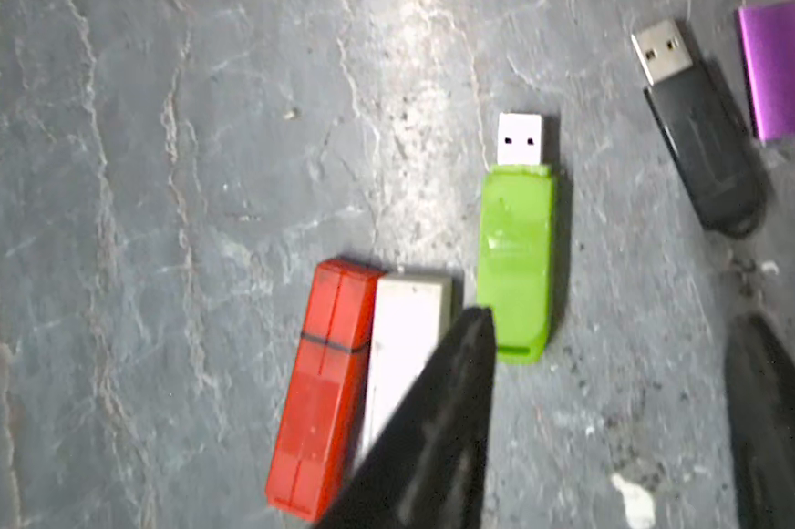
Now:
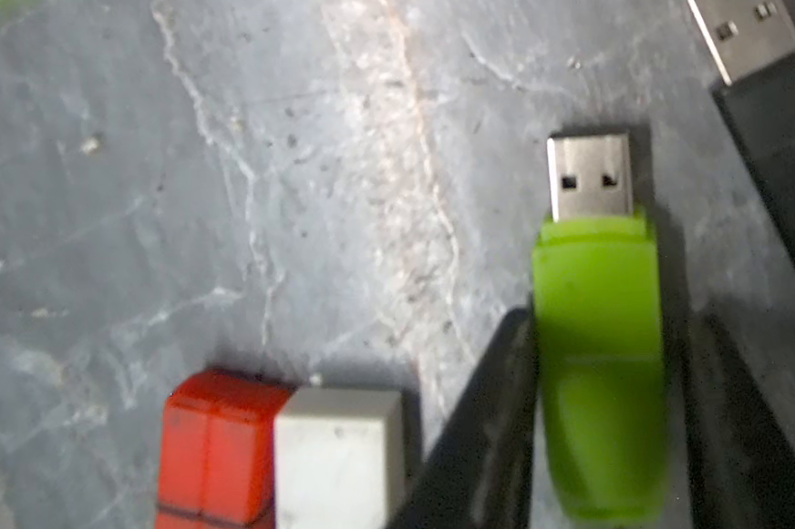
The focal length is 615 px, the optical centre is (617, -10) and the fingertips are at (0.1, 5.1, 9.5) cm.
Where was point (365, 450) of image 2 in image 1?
[428, 303]
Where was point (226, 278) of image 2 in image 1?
[356, 200]
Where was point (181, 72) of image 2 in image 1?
[348, 73]
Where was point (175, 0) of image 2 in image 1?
[350, 32]
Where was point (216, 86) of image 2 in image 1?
[366, 82]
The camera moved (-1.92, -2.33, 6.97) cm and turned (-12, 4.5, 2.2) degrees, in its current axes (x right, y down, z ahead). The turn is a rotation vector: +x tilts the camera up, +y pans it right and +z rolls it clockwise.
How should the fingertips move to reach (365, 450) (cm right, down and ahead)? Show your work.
Match in image 1: (428, 303)
Lens distortion: small
Without the rotation = (428, 303) rotated by (12, -4.5, -2.2) degrees = (400, 167)
Disparity in y = 167 − 450 = -283 px
Pixels from centre = 167 − (-10) = 177 px
Depth = (focal length × move down − pixels from centre × move ahead) ÷ disparity = (615 × (-2.33) − 177 × 6.97) ÷ (-283) = (-1432.95 − 1233.69) ÷ (-283) = -2666.64 ÷ (-283) = 9.4 cm
Right of the camera ≈ -3.9 cm
Down from the camera ≈ 6.6 cm
From the fingertips = (right, down, depth) − fingertips = (-3.9, 6.6, 9.4) − (0.1, 5.1, 9.5) = (-4.0, 1.5, -0.1) cm
If I closed now, would that point be between the fingertips? maybe
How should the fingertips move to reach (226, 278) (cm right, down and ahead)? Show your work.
Match in image 1: (356, 200)
Lens distortion: small
Without the rotation = (356, 200) rotated by (12, -4.5, -2.2) degrees = (317, 79)
Disparity in y = 79 − 278 = -199 px
Pixels from centre = 79 − (-10) = 89 px
Depth = (focal length × move down − pixels from centre × move ahead) ÷ disparity = (615 × (-2.33) − 89 × 6.97) ÷ (-199) = (-1432.95 − 620.33) ÷ (-199) = -2053.28 ÷ (-199) = 10.3 cm
Right of the camera ≈ -6.5 cm
Down from the camera ≈ 4.5 cm
From the fingertips = (right, down, depth) − fingertips = (-6.5, 4.5, 10.3) − (0.1, 5.1, 9.5) = (-6.6, -0.6, 0.8) cm
If I closed now, would that point be between the fingertips? no
